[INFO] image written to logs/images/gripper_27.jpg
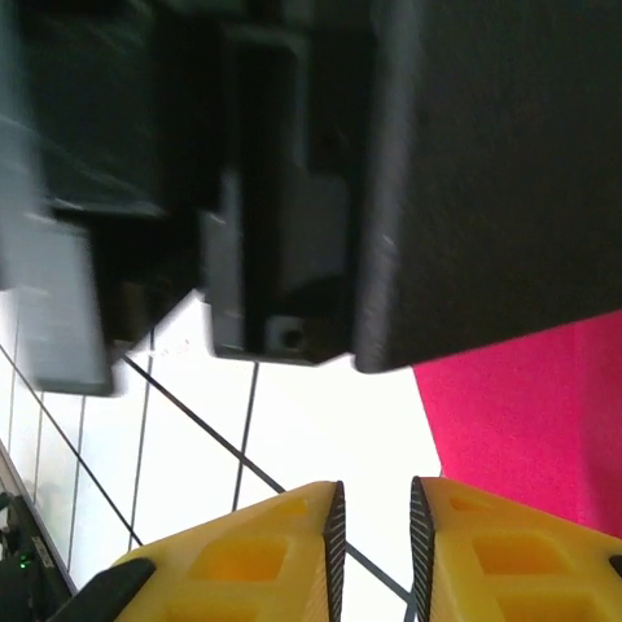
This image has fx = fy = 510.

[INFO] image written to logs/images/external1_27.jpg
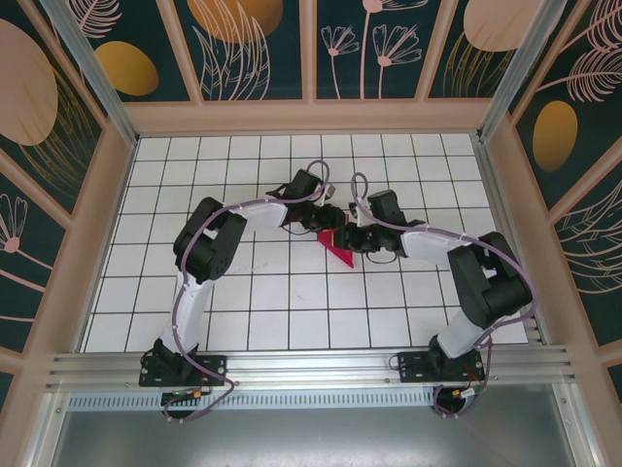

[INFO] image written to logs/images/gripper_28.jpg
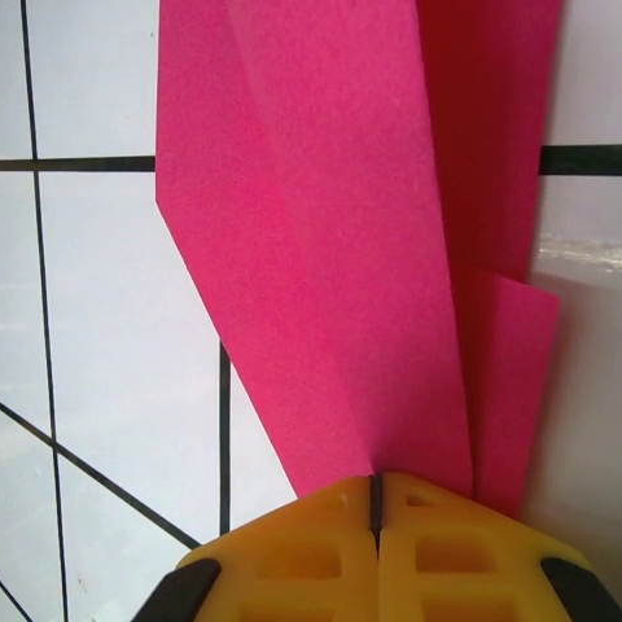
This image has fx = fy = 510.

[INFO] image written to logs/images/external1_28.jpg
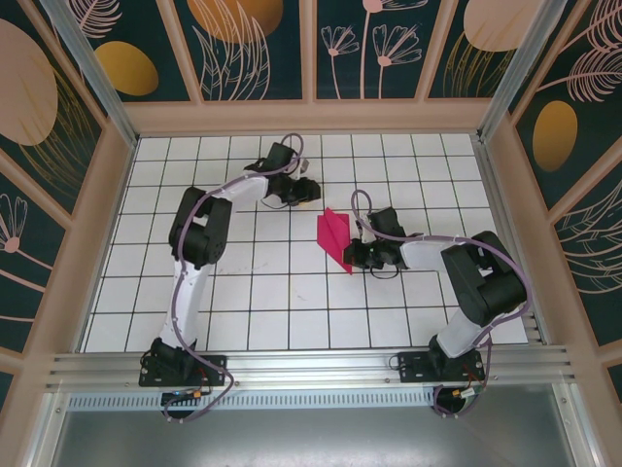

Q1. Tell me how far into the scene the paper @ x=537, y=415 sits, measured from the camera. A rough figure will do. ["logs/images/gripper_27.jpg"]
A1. About 13 cm from the camera.

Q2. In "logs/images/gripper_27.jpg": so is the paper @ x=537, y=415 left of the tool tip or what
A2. No

